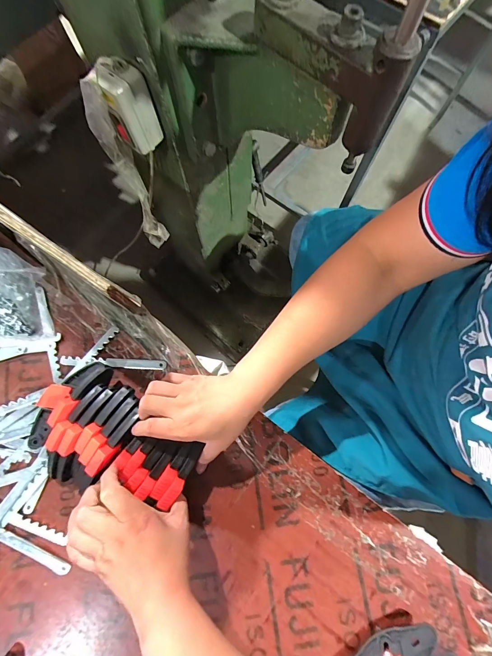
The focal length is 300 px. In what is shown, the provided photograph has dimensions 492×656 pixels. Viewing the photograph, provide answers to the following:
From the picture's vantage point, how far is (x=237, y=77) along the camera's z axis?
405mm

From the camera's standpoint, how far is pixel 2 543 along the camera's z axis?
0.373 meters

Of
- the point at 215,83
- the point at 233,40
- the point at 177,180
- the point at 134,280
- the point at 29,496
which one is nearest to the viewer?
the point at 233,40

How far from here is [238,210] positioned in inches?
34.20

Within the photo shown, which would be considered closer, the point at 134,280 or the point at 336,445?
the point at 336,445

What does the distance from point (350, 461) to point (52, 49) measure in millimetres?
2013

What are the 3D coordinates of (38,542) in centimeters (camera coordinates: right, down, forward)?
(-25.9, 26.7, 37.5)

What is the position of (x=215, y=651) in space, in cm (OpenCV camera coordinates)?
(-2.5, 26.5, 24.6)

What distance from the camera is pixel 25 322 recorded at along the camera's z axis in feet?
1.421

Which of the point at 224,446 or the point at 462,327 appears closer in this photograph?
the point at 462,327

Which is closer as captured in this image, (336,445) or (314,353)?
(314,353)

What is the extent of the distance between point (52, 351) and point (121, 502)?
24.5 centimetres

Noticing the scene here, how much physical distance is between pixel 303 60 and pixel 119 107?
251 mm

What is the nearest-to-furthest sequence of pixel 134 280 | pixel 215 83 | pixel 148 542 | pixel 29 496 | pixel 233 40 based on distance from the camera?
pixel 148 542 → pixel 233 40 → pixel 29 496 → pixel 215 83 → pixel 134 280

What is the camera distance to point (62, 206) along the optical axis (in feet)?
4.504

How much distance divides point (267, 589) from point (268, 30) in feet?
2.123

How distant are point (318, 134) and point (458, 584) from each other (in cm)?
57.9

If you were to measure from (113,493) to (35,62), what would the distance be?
1940 mm

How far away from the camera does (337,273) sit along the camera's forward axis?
30.9 cm

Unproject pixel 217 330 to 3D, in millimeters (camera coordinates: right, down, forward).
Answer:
(-108, 9, 1134)

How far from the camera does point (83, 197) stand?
1.415 metres

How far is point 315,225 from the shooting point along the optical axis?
60.4 centimetres

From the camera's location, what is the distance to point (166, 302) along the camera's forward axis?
1.181 meters
